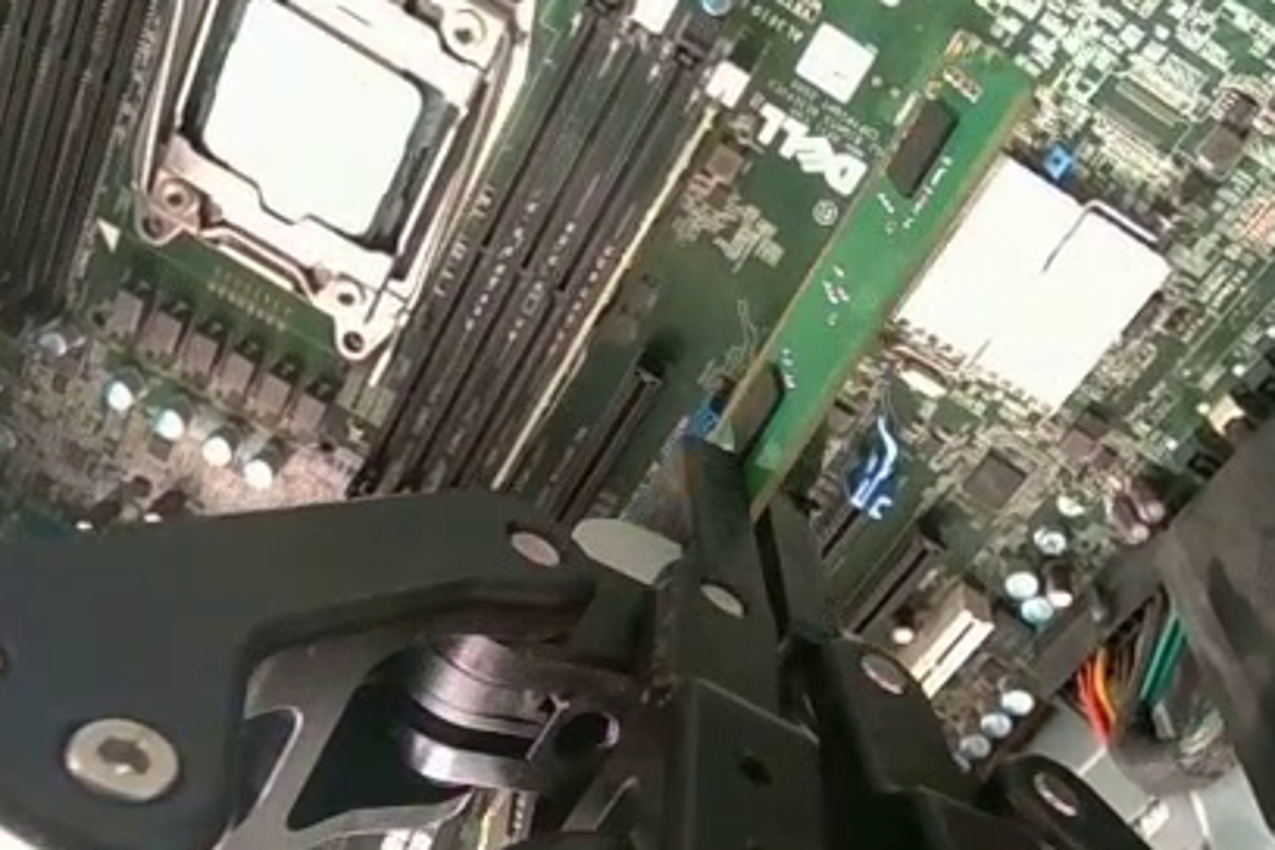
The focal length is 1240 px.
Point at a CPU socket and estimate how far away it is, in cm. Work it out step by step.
Position in the image: (339, 85)
Opposite edges: (164, 58), (479, 178)
Size in pixels = √((479 - 164)² + (178 - 58)²) = 337 px
True size ≈ 7.7 cm
Distance from the camera = focal length × true size / size in pixels = 1240 × 7.7 / 337 = 28.3 cm
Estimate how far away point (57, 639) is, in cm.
8.0
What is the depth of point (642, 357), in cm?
30.2
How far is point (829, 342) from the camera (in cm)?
16.4
